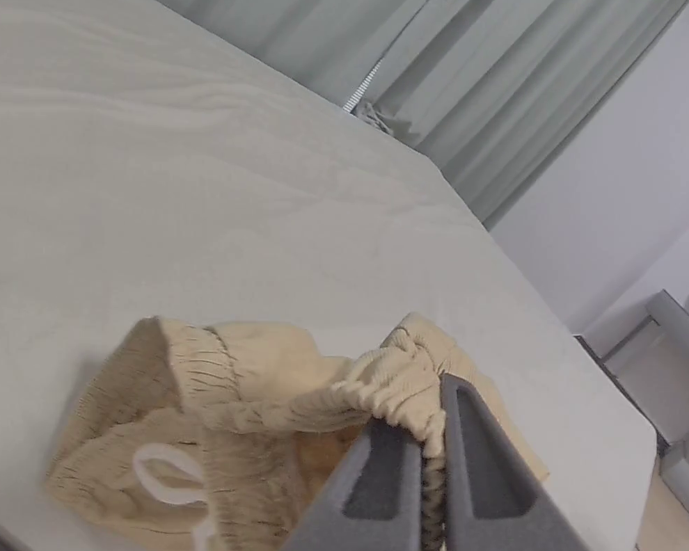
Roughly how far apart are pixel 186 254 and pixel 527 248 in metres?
2.129

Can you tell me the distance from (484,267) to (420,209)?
0.803 ft

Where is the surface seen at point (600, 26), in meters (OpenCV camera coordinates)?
(1.235, -1.195, 1.195)

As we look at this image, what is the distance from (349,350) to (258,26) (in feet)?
3.411

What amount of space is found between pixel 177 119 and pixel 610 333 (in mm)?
2687

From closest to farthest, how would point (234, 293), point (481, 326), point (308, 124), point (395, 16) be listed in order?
point (234, 293)
point (481, 326)
point (308, 124)
point (395, 16)

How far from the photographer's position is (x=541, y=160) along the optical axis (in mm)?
1864

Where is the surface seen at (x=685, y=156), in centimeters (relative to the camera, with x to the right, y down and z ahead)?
(192.8, -59.3, 139.7)

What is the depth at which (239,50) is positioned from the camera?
37.62 inches

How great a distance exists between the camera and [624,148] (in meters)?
1.619

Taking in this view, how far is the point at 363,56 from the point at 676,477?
2.814 meters

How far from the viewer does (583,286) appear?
1884 mm

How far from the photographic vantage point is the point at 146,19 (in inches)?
25.96

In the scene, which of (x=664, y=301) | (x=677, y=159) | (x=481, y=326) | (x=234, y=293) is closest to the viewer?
(x=234, y=293)

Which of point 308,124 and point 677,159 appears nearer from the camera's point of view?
point 308,124

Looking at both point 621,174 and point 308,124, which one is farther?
point 621,174

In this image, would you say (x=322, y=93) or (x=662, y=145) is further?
(x=662, y=145)

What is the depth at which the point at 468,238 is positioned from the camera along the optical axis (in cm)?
105.9

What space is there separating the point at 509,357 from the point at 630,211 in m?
1.748

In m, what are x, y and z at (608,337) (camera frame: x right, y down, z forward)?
(1.775, 0.519, 2.107)

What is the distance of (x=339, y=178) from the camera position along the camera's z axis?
766 millimetres

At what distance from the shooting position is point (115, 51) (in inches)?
19.46

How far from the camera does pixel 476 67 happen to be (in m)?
1.258
